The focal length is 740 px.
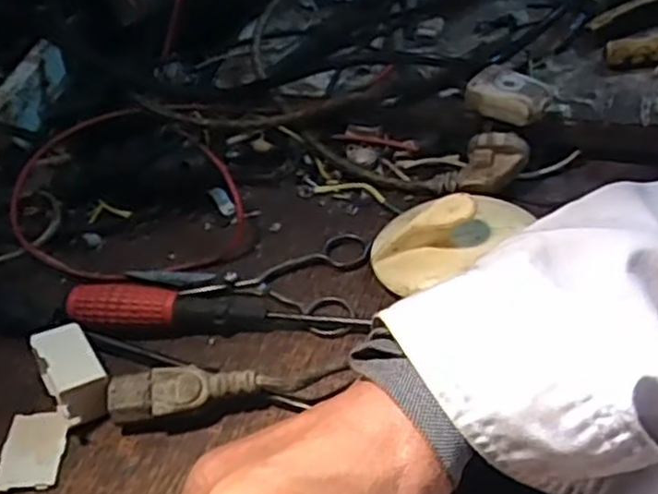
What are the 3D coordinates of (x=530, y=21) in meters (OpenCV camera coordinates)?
(0.140, -0.157, 0.513)

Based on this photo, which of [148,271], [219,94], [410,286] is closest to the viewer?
[410,286]

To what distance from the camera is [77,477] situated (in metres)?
0.338

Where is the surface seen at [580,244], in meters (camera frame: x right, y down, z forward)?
(0.099, -0.001, 0.286)

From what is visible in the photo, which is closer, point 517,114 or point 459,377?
point 459,377

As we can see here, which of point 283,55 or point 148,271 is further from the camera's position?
point 283,55

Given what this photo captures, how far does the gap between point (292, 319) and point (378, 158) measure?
131mm

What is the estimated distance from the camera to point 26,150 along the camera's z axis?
0.499 meters

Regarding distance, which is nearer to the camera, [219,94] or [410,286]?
[410,286]

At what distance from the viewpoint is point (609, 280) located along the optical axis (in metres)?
0.275

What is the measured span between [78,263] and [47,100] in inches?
5.72

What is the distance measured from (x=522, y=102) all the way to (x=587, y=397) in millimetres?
214

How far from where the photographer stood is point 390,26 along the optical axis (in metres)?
0.496

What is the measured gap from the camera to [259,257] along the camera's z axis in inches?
16.55

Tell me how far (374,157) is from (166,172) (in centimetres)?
12.2

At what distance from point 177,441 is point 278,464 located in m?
0.121

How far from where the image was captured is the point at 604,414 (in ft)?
0.808

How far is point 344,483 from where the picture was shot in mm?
237

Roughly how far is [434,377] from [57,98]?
366mm

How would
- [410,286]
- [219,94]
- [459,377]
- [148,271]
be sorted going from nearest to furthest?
[459,377]
[410,286]
[148,271]
[219,94]

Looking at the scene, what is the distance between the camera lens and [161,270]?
1.375 ft

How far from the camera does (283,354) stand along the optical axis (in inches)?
14.66

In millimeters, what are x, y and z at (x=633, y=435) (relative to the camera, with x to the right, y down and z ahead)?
(107, 66, 248)
